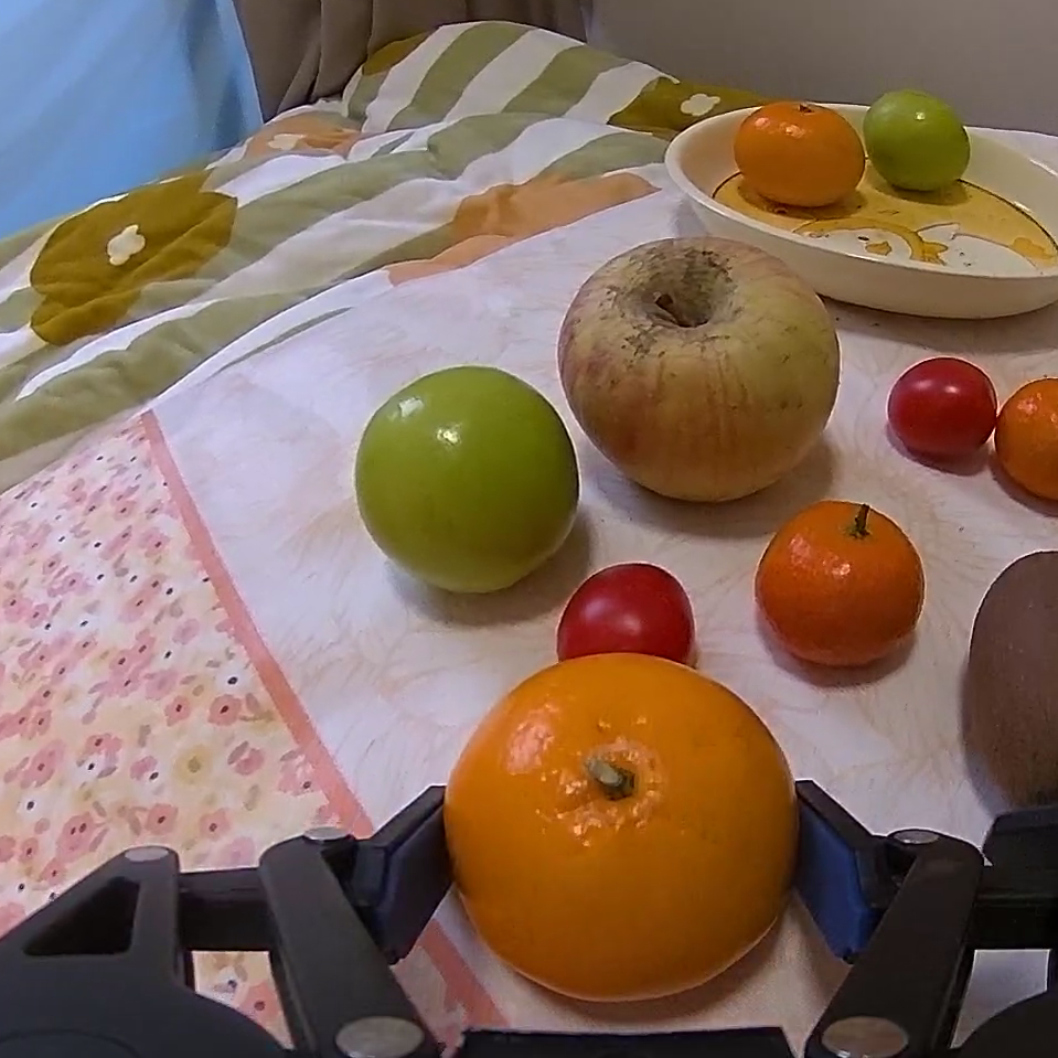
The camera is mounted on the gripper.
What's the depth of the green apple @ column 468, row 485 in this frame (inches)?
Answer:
It's about 7.2 inches away.
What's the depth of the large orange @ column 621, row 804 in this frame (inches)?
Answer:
It's about 4.7 inches away.
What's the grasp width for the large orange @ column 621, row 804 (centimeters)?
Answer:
I'd put it at 5.7 centimeters.
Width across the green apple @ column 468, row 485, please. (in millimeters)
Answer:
The green apple @ column 468, row 485: about 54 millimeters.
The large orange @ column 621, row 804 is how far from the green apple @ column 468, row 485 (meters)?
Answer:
Around 0.092 meters, point to point.
